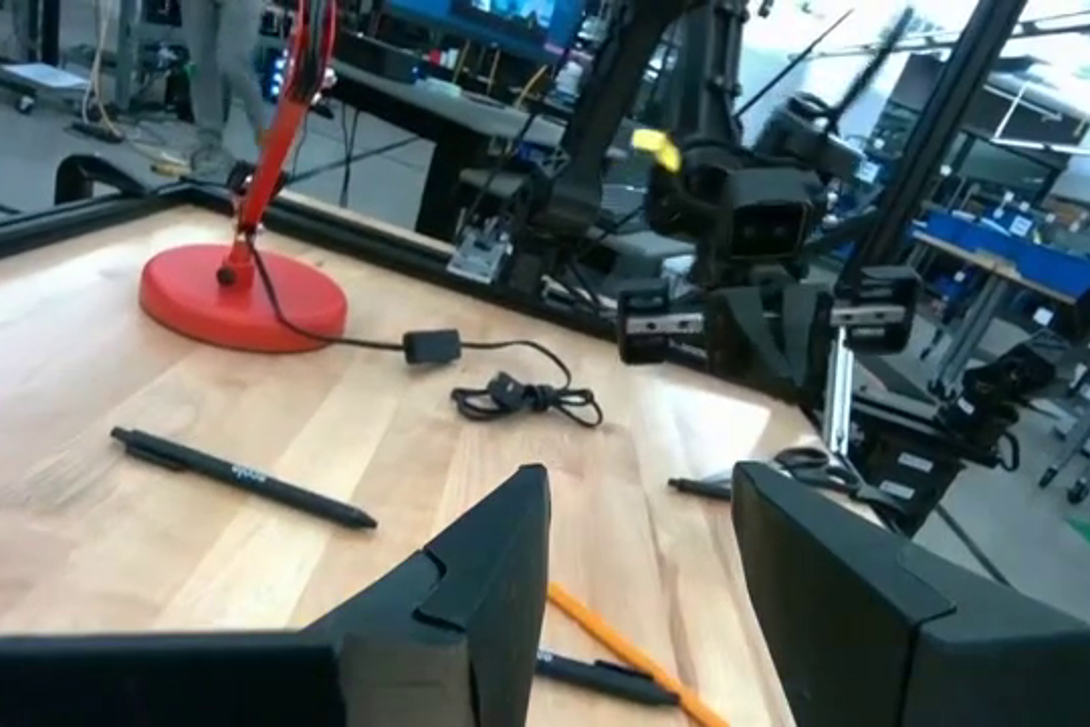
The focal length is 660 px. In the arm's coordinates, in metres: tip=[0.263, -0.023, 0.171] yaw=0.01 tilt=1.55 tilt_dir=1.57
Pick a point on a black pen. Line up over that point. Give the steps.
Black pen: at (150, 447)
Spot straight below the gripper: below the picture
Gap right in the picture ≈ -0.186 m
Gap up in the picture ≈ 0.210 m
Picture right, in the arm's axes = (cos(yaw), sin(yaw)) = (cos(0.01), sin(0.01)) = (1.000, 0.010)
Picture up, in the arm's axes = (-sin(yaw), cos(yaw)) = (-0.010, 1.000)
Move = gap right × picture right + gap up × picture up = -0.186 × (1.000, 0.010) + 0.210 × (-0.010, 1.000) = (-0.188, 0.208) m
Target = tip + move = (0.263, -0.023) + (-0.188, 0.208) = (0.075, 0.185) m
Length of the move = √((-0.188)² + 0.208²) = 0.280 m
Lined up before moving (within 0.02 m)? 0.280 ≥ 0.02, so no
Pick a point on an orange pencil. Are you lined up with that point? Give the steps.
Orange pencil: at (616, 639)
Spot straight below the gripper: below the picture
Gap right in the picture ≈ 0.077 m
Gap up in the picture ≈ 0.168 m
Picture right, in the arm's axes = (cos(yaw), sin(yaw)) = (cos(0.01), sin(0.01)) = (1.000, 0.010)
Picture up, in the arm's axes = (-sin(yaw), cos(yaw)) = (-0.010, 1.000)
Move = gap right × picture right + gap up × picture up = 0.077 × (1.000, 0.010) + 0.168 × (-0.010, 1.000) = (0.075, 0.169) m
Target = tip + move = (0.263, -0.023) + (0.075, 0.169) = (0.338, 0.146) m
Length of the move = √(0.075² + 0.169²) = 0.185 m
Lined up (within 0.02 m)? 0.185 ≥ 0.02, so no
